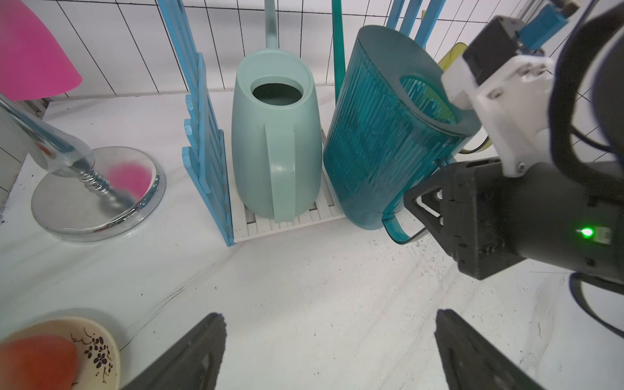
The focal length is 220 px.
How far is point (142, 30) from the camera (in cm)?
38.6
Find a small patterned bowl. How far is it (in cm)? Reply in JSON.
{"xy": [98, 375], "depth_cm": 22.0}
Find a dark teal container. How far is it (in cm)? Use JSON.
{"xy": [397, 129], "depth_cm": 20.0}
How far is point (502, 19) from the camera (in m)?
0.133
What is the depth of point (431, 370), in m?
0.274
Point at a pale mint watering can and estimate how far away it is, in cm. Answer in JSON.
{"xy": [276, 121], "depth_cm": 21.4}
